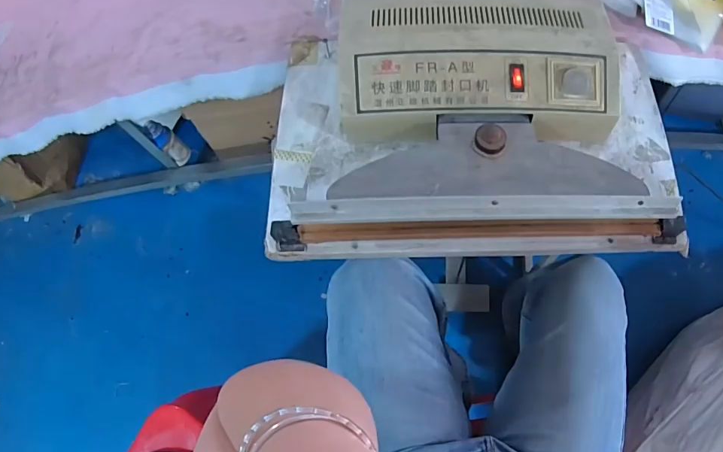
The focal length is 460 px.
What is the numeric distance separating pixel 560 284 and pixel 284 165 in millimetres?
420

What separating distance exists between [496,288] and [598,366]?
1.807 ft

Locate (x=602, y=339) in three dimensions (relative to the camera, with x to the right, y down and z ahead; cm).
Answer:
(31.8, 14.8, 54.0)

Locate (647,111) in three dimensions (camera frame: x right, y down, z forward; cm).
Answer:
(35.9, -15.4, 49.6)

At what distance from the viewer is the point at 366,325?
59.8 centimetres

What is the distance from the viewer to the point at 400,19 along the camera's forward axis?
0.470 meters

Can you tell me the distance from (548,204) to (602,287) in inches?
10.20

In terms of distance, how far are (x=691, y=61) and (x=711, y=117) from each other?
2.854 ft

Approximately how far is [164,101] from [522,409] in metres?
0.694

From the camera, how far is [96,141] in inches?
54.41

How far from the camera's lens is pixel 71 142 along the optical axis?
131.5 cm

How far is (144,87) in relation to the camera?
2.148 feet

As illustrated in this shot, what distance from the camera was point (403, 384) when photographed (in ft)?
1.830

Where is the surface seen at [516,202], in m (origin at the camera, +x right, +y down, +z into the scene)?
(0.144, -0.023, 0.413)

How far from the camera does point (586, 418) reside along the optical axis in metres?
0.491

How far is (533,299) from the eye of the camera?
26.42 inches

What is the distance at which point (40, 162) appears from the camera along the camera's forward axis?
1.187 meters
